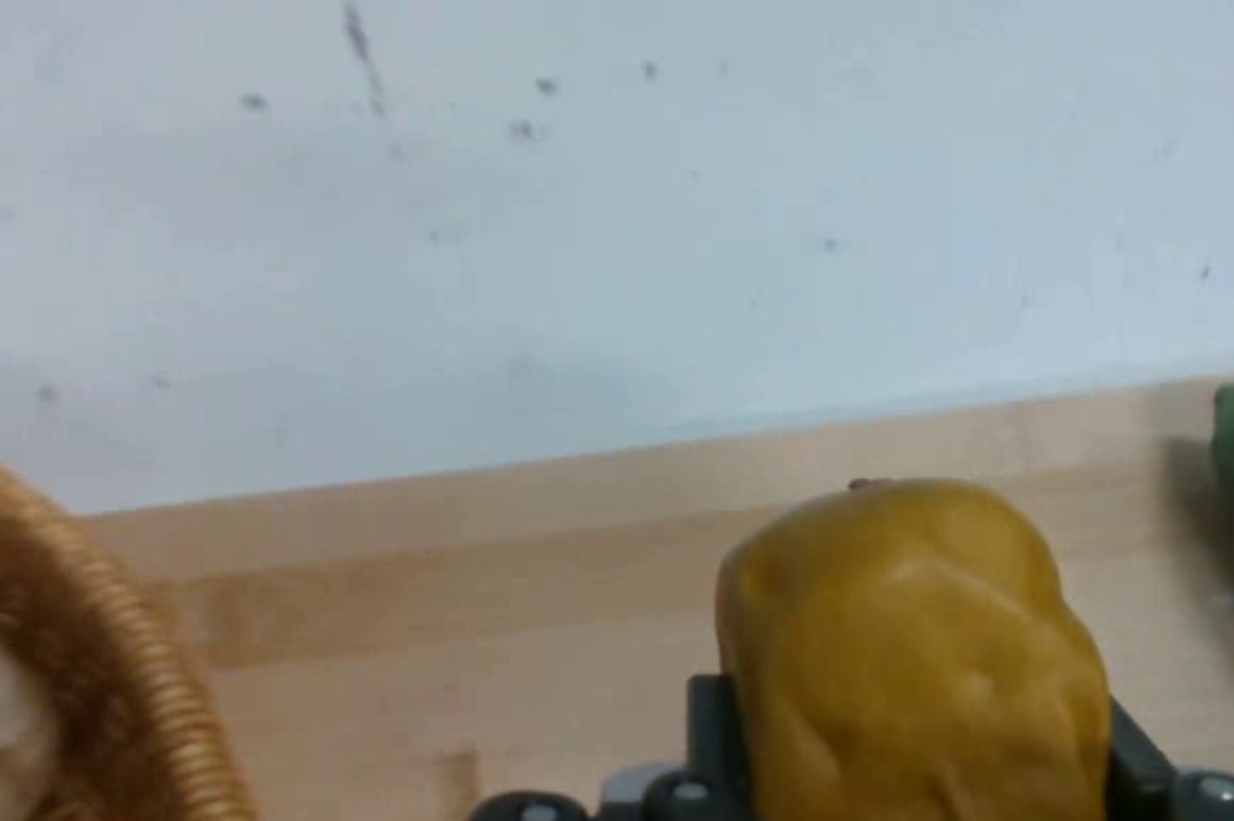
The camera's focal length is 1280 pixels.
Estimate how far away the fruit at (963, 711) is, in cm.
14.6
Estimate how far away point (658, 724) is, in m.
0.301
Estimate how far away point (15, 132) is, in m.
0.361
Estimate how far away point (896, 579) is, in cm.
14.7
